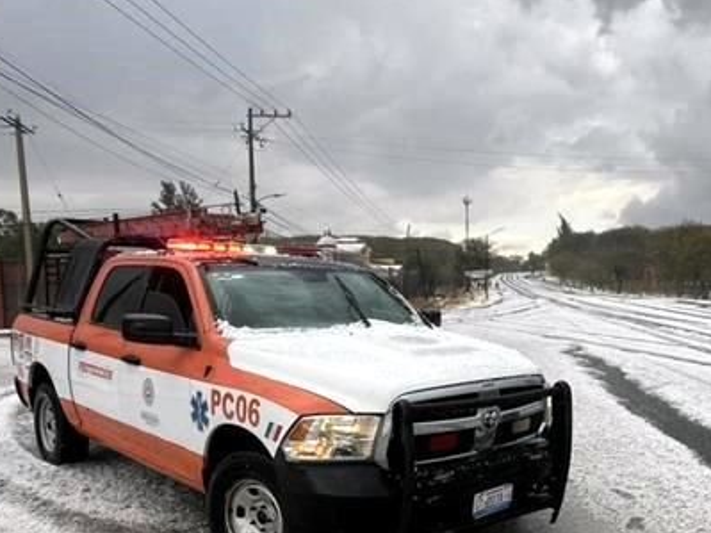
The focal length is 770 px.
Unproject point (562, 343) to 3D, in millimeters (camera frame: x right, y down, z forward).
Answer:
(5632, 2081, 20447)

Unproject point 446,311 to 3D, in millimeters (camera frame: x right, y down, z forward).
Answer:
(5615, 2760, 46924)

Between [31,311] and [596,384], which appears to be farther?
[596,384]

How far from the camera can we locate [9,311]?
3482 cm

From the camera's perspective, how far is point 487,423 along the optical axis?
4140mm

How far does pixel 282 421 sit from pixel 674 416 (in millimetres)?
6368

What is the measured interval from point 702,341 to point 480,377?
1860 cm

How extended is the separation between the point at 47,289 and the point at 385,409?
7.65 metres

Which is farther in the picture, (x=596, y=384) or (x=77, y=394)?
(x=596, y=384)

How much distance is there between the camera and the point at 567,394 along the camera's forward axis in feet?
15.1

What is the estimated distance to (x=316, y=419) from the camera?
4.03 meters

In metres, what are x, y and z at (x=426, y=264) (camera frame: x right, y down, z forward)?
(6.32, -0.01, 66.64)

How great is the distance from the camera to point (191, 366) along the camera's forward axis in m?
5.08

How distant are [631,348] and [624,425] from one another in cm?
1069

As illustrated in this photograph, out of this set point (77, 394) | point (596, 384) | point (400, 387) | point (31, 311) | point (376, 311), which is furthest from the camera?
point (596, 384)

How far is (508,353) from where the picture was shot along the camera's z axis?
4.87 meters

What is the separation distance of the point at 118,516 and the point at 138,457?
1.48 feet

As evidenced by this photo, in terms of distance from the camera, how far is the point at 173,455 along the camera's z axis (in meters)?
5.28

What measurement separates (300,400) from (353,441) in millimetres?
374

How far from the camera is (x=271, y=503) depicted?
437 centimetres

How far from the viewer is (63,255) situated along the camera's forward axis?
34.1 feet

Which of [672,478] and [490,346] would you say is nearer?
[490,346]

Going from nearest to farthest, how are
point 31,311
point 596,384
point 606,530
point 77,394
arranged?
1. point 606,530
2. point 77,394
3. point 31,311
4. point 596,384
